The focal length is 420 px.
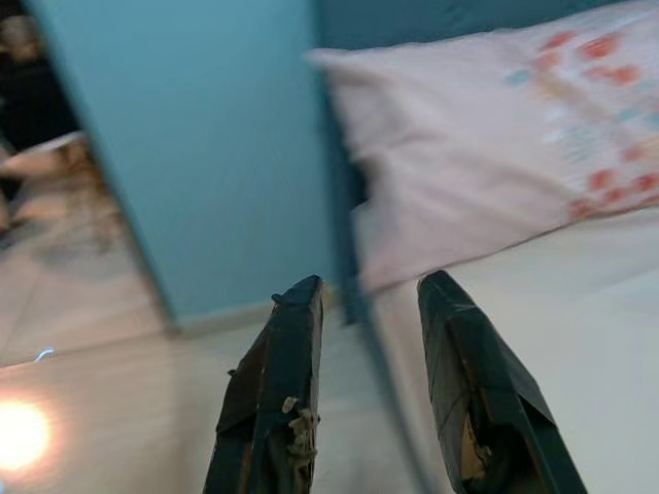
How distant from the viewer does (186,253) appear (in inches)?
37.37

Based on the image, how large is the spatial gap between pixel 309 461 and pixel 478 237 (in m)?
0.561

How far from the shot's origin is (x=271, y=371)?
0.069m

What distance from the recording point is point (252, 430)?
64 mm

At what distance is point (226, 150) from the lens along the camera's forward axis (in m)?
0.837

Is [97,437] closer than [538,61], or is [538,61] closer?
[538,61]

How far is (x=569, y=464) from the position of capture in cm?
6.0

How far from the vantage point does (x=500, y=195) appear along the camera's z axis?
0.574 metres

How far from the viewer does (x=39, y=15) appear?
2.138 feet

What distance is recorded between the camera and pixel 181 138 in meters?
0.811

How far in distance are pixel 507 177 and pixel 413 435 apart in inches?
15.15

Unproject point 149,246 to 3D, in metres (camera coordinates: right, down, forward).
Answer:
(-0.395, 0.014, 0.923)

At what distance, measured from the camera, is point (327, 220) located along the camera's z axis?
3.176 feet

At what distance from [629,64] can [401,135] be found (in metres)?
0.368

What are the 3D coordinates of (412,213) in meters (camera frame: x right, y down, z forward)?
(0.114, -0.037, 0.572)

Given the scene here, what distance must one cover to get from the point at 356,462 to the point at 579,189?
0.636m

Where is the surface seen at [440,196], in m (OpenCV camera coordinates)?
(0.151, -0.060, 0.566)

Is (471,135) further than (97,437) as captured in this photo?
No

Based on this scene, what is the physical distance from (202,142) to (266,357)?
815 mm

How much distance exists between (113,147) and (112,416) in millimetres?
594
